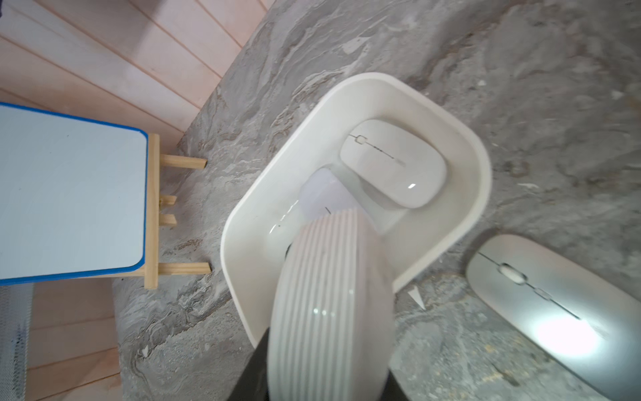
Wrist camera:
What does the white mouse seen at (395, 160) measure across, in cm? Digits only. 5.6
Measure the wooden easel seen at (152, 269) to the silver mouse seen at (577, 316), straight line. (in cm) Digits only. 39.9
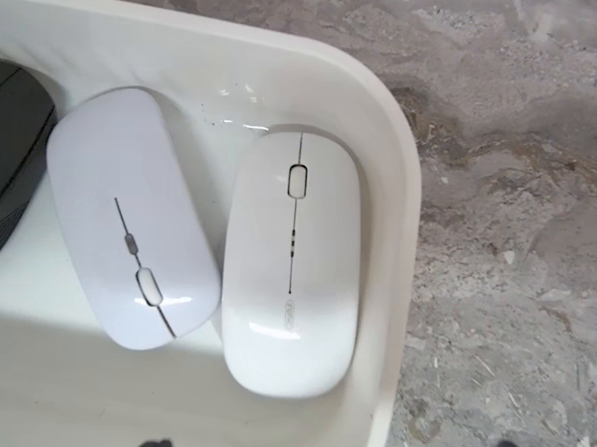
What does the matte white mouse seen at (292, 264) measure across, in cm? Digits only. 5.6
